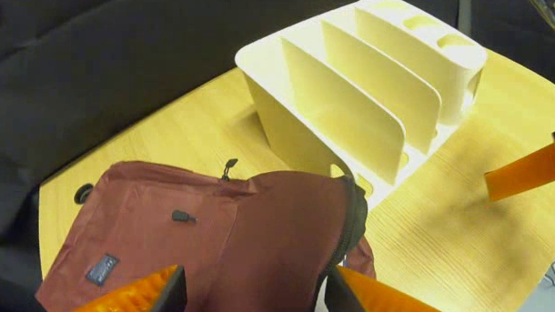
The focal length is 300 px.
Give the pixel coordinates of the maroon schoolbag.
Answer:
(228,256)

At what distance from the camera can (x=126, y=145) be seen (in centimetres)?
57.4

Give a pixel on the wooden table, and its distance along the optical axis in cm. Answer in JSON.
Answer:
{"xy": [446, 246], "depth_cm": 33.2}

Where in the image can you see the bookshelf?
(365, 91)

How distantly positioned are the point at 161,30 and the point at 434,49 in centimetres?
46.3

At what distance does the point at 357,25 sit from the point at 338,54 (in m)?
0.092

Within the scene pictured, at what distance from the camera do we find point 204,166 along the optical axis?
0.504 metres

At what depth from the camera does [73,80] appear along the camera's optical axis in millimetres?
419

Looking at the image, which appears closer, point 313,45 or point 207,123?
point 313,45

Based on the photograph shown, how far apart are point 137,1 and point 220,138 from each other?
12.88 inches

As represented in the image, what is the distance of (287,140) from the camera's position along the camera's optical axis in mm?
404

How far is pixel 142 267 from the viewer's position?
0.320 metres

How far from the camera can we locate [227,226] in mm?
365

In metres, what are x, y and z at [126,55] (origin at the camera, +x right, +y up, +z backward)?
(-0.272, 0.211, -0.451)

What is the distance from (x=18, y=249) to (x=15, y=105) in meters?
0.374

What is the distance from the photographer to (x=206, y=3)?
1.476 ft

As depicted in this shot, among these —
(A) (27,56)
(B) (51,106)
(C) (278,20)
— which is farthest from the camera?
(C) (278,20)

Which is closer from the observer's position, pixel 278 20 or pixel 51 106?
pixel 51 106

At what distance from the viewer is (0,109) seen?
348mm

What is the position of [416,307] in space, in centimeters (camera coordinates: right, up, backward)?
(5.9, -6.9, -9.5)
